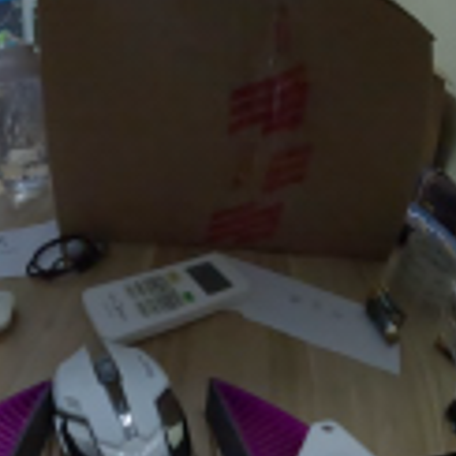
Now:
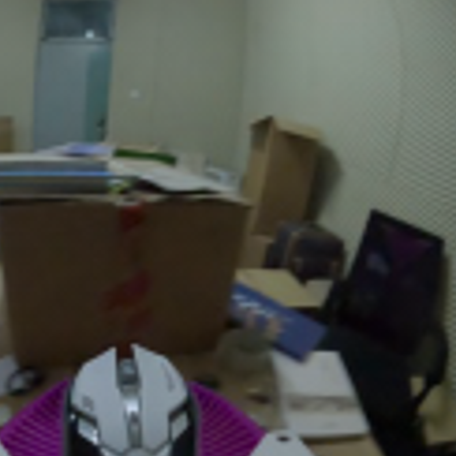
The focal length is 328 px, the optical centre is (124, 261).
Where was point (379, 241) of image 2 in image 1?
out of view
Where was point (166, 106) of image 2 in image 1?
hidden
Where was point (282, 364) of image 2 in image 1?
out of view
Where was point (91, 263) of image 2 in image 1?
[204, 31]
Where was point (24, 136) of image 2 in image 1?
hidden
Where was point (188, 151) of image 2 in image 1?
hidden
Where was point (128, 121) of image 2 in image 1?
hidden
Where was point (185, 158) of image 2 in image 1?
hidden
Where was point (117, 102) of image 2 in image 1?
hidden
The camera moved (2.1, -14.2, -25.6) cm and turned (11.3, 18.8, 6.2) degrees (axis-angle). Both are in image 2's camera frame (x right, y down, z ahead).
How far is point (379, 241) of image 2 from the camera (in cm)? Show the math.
Match in image 1: out of view, so can't triangulate
Depth ~ 112.4 cm
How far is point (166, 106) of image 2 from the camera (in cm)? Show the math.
Match in image 1: hidden, so can't triangulate
Depth ~ 351.5 cm
